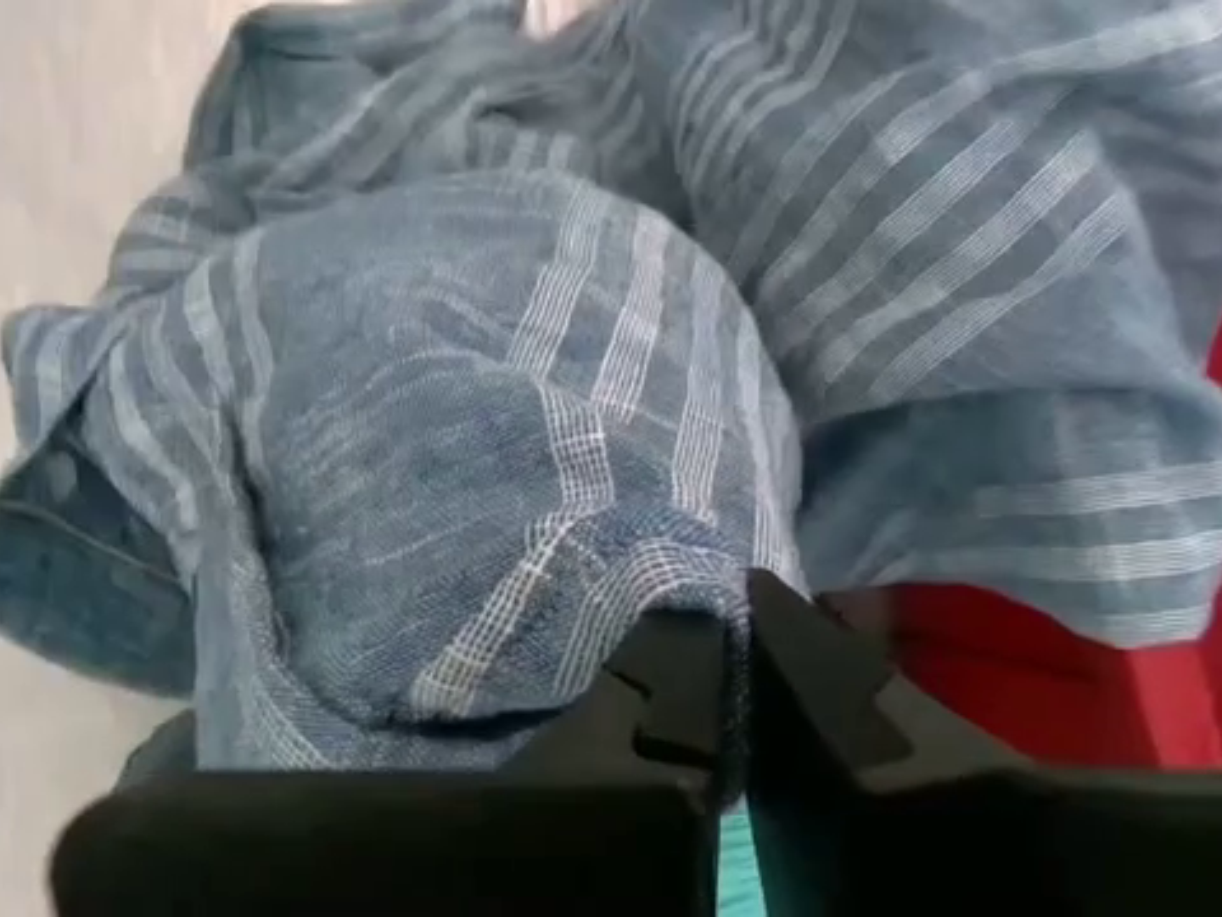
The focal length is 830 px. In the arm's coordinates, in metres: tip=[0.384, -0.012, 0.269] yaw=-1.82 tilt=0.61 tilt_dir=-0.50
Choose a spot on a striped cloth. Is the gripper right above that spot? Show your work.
Striped cloth: pixel (877, 263)
Where the gripper would land: (567, 637)
Gap right in the picture ≈ 0.070 m
Gap up in the picture ≈ 0.098 m
Picture right, in the arm's axes = (cos(yaw), sin(yaw)) = (cos(-1.82), sin(-1.82)) = (-0.247, -0.969)
Picture up, in the arm's axes = (-sin(yaw), cos(yaw)) = (0.969, -0.247)
Move = gap right · picture right + gap up · picture up = 0.070 · (-0.247, -0.969) + 0.098 · (0.969, -0.247) = (0.078, -0.092) m
Target = tip + move = (0.384, -0.012) + (0.078, -0.092) = (0.462, -0.104) m
Length of the move = √(0.078² + (-0.092)²) = 0.121 m
Lined up (within 0.02 m)? 0.121 ≥ 0.02, so no
